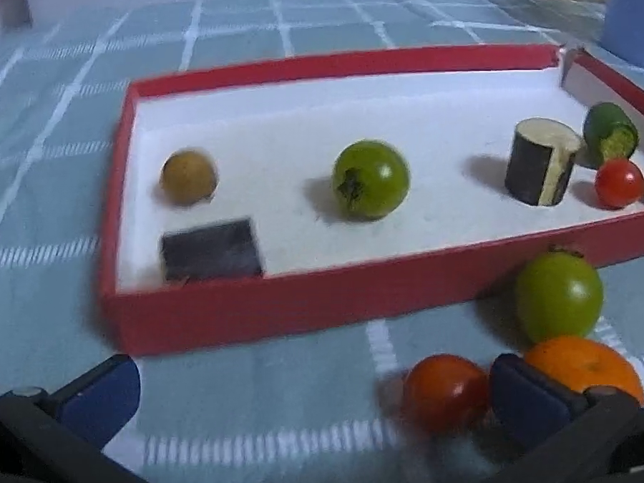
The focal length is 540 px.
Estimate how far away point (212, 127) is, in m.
0.311
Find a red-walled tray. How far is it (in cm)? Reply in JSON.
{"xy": [153, 318], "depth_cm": 16.5}
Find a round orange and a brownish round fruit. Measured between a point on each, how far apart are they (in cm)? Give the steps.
Round orange: pixel (582, 363), depth ≈ 13.3 cm
Brownish round fruit: pixel (189, 179), depth ≈ 23.8 cm
Gap across the image ≈ 14.5 cm
Depth gap = 23.8 - 13.3 = 10.5 cm
Distance = √(gap across the image² + depth gap²) = √(14.5² + 10.5²) = 17.9 cm
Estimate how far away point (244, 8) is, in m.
0.554
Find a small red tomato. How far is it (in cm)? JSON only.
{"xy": [618, 182], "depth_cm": 23.8}
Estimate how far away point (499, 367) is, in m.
0.126
